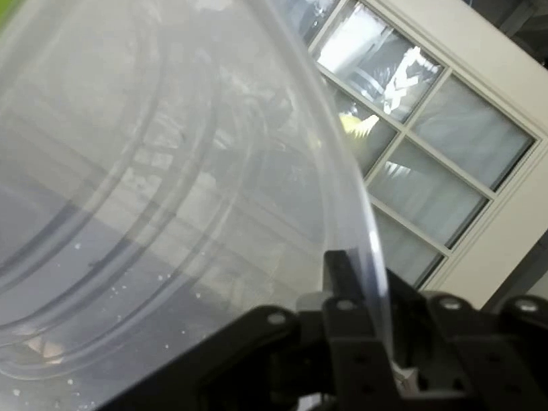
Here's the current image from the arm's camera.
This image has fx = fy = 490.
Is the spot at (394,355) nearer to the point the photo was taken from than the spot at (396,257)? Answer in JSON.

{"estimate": true}

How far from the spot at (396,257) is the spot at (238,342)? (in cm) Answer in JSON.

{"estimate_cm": 128}

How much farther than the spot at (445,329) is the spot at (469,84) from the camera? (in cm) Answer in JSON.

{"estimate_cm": 112}

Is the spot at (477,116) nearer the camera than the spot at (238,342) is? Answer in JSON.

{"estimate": false}

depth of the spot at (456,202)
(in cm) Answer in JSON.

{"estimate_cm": 131}

